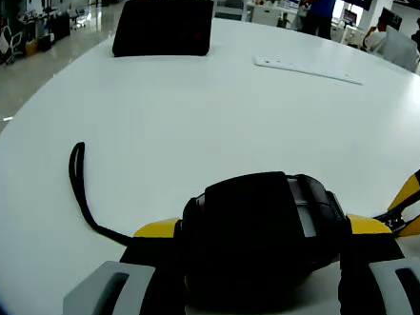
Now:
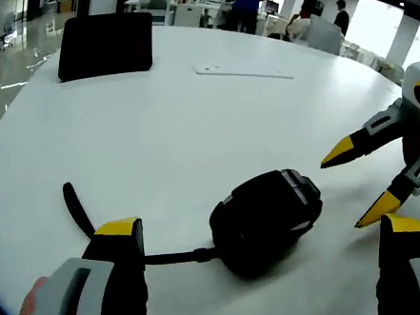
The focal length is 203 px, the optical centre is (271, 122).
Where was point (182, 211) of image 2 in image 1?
[181, 202]
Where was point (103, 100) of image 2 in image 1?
[148, 76]
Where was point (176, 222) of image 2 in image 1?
[170, 211]
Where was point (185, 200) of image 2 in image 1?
[190, 190]
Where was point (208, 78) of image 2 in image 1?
[266, 71]
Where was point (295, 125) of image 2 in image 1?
[354, 133]
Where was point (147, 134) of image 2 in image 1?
[179, 114]
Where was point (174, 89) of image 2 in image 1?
[226, 76]
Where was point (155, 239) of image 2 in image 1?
[139, 221]
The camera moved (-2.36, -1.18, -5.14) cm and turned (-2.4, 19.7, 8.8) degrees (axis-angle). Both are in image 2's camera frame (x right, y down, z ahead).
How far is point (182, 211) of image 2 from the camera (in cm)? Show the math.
Match in image 1: (181, 202)
Lens distortion: too large to triangulate
Depth ≈ 17.0 cm
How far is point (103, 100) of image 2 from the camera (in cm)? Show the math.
Match in image 1: (148, 76)
Lens distortion: too large to triangulate
Depth ≈ 25.3 cm
